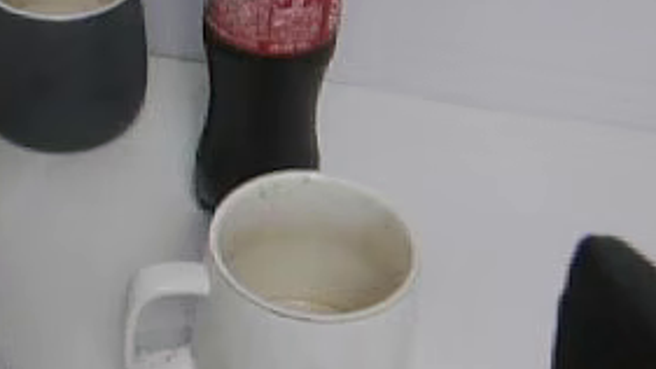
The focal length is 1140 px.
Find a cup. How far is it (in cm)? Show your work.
Location: (290, 365)
Edges: (130, 301), (412, 338)
Size in the image = √((412 - 130)² + (338 - 301)²) = 284 px
Actual size ≈ 10.6 cm
Distance from the camera = focal length · actual size / size in the image = 1140 · 10.6 / 284 = 42.5 cm
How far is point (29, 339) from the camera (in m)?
0.485
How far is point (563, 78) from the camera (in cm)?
63.8
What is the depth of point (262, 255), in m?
0.470
